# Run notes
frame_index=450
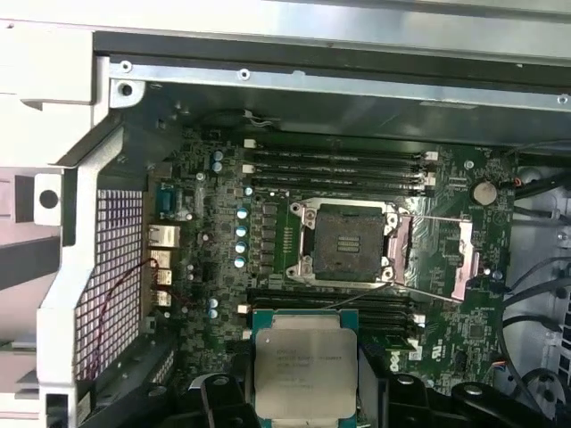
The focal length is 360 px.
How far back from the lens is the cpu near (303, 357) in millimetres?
149 millimeters
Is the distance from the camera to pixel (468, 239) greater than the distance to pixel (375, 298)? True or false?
false
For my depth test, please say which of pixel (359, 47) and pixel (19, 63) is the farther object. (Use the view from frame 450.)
pixel (359, 47)
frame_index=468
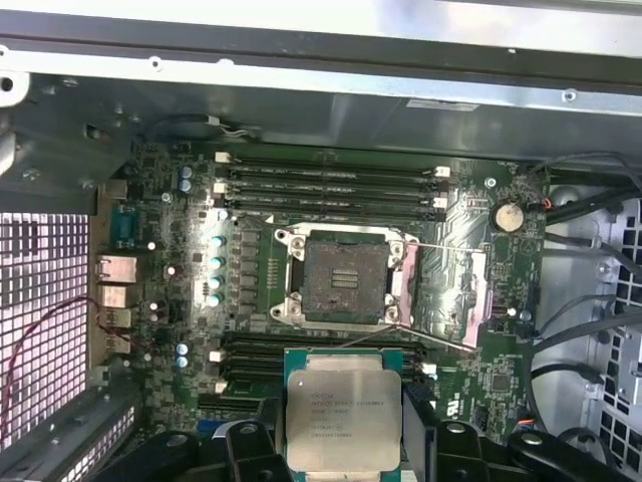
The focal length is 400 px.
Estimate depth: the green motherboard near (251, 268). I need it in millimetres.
283 millimeters
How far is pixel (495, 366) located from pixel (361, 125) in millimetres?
205 millimeters
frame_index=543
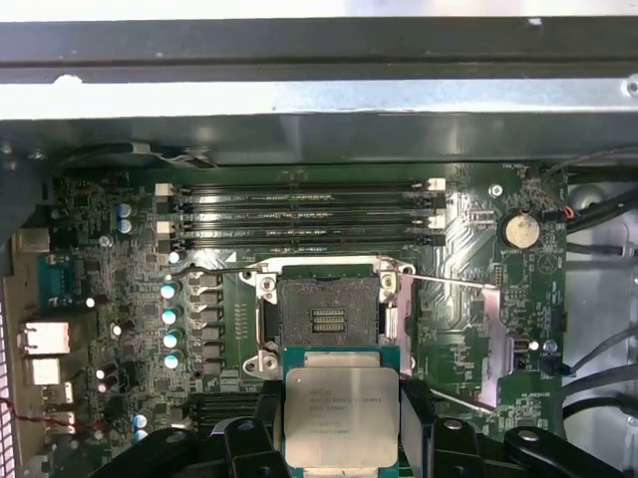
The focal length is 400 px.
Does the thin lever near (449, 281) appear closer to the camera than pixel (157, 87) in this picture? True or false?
false
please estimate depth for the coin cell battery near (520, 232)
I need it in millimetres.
229 millimeters
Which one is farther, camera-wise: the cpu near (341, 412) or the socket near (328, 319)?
the socket
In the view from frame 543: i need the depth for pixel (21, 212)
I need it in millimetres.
177 millimeters
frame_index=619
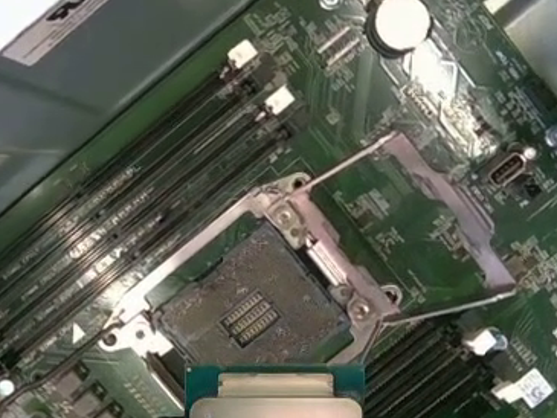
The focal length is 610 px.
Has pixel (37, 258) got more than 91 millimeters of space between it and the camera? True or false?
true
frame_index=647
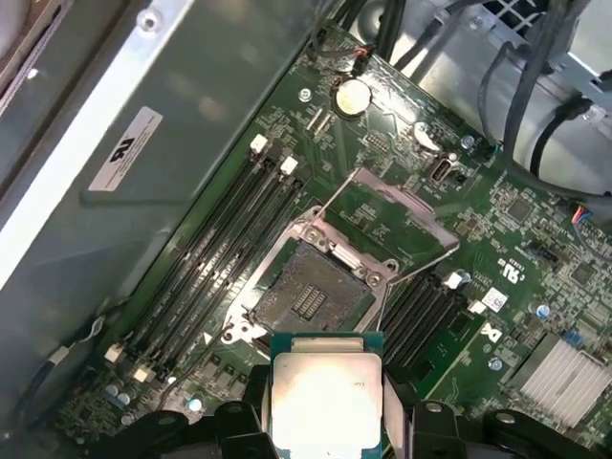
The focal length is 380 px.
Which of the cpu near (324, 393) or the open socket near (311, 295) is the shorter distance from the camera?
the cpu
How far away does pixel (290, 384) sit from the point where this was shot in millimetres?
149 millimeters
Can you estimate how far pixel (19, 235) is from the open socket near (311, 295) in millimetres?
171 millimeters
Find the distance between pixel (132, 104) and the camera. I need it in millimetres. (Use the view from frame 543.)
80 millimeters
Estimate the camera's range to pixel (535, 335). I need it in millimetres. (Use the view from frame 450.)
330 millimeters
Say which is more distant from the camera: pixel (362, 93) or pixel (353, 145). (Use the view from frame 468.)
pixel (353, 145)
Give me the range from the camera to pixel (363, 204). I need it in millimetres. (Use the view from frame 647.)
233 millimeters
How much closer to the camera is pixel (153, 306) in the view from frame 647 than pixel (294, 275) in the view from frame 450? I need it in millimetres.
73 millimeters
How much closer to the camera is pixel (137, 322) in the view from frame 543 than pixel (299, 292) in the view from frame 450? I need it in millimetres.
73 millimeters
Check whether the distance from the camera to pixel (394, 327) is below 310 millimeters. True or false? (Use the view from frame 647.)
true
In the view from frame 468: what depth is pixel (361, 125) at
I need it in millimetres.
216 millimeters
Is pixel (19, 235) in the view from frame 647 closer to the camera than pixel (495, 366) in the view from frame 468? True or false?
true
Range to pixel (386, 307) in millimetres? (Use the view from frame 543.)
231 millimeters
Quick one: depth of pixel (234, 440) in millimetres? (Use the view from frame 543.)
102 millimeters
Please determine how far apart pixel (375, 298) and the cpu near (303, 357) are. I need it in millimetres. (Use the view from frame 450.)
177 millimeters
